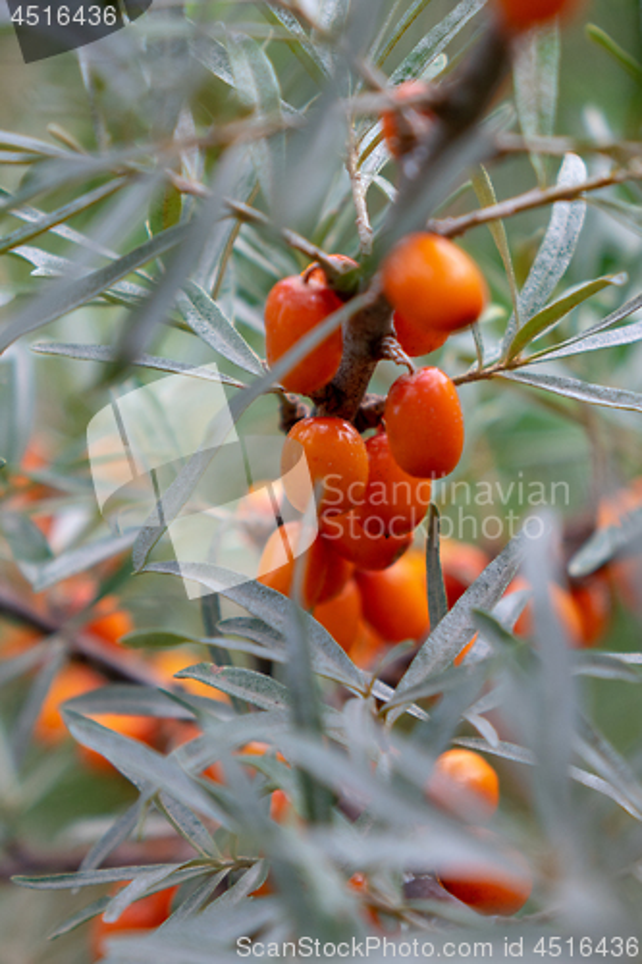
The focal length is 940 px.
Q1. Can you tell me which is farther away, the silvery green leaf located at column 137, row 361 or the sea buckthorn branch located at column 455, row 114?
A. the silvery green leaf
B. the sea buckthorn branch
A1. A

Q2. Work out how far the narrow lance-shaped leaf located at column 270, row 614 is from the camera's viewpoint.
A. 91.6 cm
B. 8.7 cm
C. 41.9 cm
D. 19.1 cm
A2. B

Q3. I want the one farther from the camera, the surface at column 405, row 423 or the surface at column 400, row 808.
A. the surface at column 405, row 423
B. the surface at column 400, row 808
A3. A

